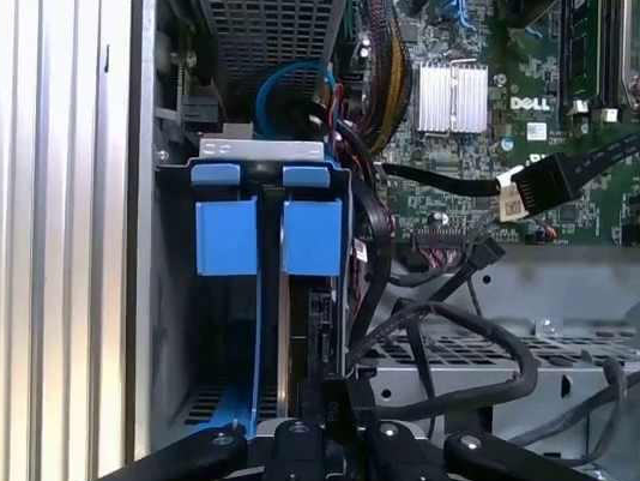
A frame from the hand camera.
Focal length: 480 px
Along the camera's viewing axis, the disk at x=311, y=308 is 17 centimetres out.
From the lens, the surface at x=356, y=312 is about 23 centimetres away.
When the surface at x=168, y=286 and the surface at x=368, y=20 are compared by distance to the camera, the closer is the surface at x=168, y=286.
